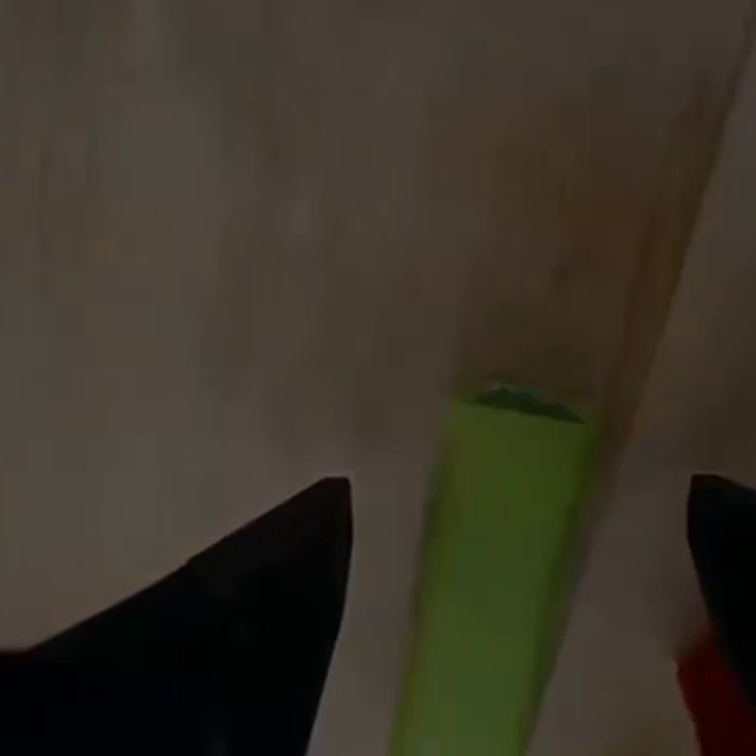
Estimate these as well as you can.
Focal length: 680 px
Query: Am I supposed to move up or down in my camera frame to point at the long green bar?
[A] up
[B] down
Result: B
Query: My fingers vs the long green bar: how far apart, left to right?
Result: 0.3 cm left
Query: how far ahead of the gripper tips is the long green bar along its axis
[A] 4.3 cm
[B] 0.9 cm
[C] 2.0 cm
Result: B
